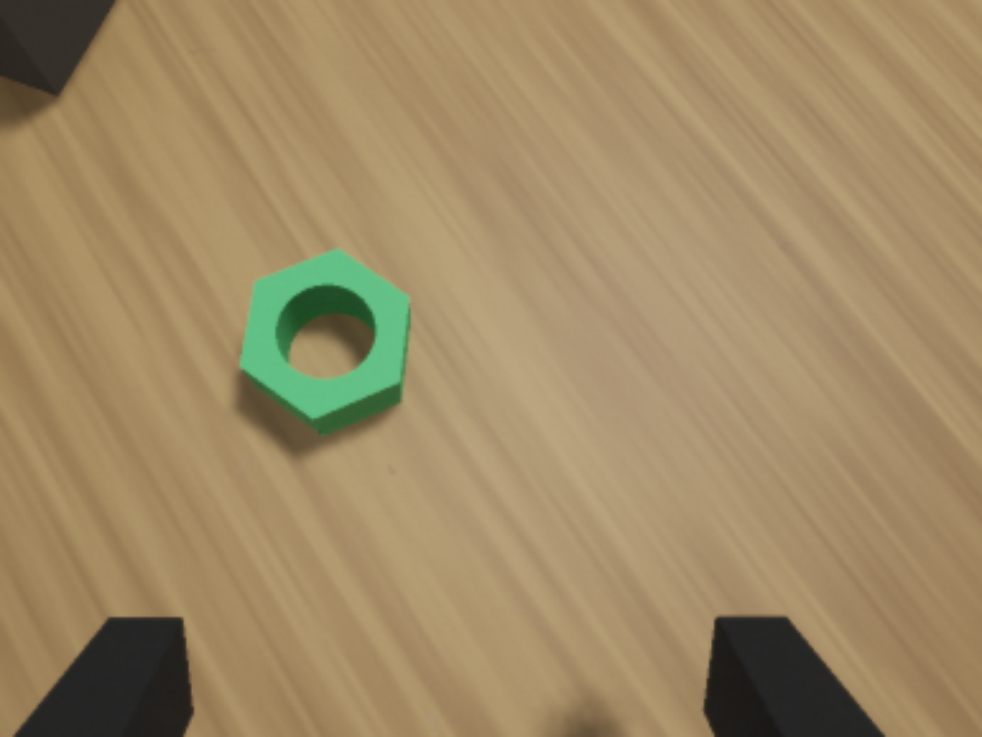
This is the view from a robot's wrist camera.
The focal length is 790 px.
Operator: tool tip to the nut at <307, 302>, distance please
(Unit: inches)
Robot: 2.7 inches.
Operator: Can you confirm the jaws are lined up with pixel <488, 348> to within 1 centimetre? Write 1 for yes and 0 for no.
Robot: 0
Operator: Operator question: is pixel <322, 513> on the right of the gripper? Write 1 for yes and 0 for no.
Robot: 0
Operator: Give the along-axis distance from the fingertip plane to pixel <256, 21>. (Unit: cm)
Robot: 9.8 centimetres.
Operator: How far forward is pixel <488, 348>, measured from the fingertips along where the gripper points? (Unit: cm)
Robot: 6.1 centimetres.
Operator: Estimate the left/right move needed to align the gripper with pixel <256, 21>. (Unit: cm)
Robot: Left 3.8 centimetres.
